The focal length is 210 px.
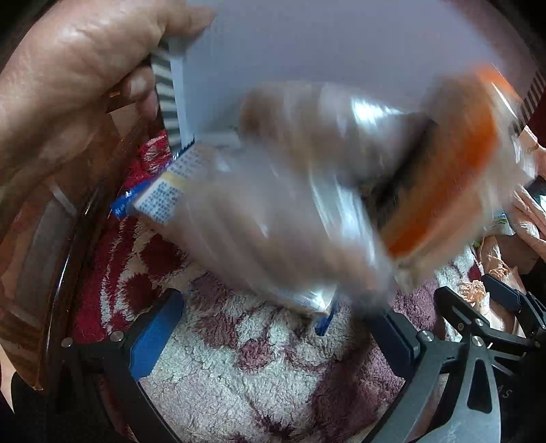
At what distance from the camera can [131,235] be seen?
0.430 feet

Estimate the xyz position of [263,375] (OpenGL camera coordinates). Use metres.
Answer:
(-0.004, -0.070, -0.082)

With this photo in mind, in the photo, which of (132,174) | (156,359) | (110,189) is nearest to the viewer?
(156,359)

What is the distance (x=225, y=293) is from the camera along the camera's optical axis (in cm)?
10.6

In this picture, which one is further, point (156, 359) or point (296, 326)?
point (296, 326)

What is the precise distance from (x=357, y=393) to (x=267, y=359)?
5.1 cm

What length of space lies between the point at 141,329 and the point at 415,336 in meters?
0.113

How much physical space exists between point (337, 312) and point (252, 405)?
0.066 meters

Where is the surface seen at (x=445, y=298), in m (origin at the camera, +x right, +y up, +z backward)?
(0.115, -0.046, -0.098)

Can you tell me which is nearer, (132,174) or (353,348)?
(353,348)

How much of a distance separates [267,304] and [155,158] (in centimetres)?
17.4

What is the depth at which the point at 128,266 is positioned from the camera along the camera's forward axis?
11.7cm

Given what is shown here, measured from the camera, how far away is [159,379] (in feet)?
0.258

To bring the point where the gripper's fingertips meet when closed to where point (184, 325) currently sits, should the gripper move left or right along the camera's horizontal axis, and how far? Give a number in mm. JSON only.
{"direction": "left", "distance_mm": 47}

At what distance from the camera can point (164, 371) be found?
0.267 ft

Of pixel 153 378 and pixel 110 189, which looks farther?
pixel 110 189

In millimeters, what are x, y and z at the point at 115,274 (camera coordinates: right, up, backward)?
(-110, -32, -114)

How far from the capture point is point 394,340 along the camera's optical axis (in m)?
0.068

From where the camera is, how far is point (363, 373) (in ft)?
0.268

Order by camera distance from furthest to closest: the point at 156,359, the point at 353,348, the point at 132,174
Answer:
the point at 132,174 → the point at 353,348 → the point at 156,359

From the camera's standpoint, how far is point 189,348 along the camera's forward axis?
0.089 m

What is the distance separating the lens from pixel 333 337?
93 millimetres

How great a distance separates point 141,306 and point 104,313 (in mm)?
35

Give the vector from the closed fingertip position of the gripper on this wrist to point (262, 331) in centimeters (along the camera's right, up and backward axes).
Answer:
(-0.5, -1.6, 3.5)

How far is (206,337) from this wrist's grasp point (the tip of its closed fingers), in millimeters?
54

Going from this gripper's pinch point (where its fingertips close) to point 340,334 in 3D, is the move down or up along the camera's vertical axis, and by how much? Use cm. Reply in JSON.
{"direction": "down", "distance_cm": 1.9}

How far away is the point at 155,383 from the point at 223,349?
0.158 ft
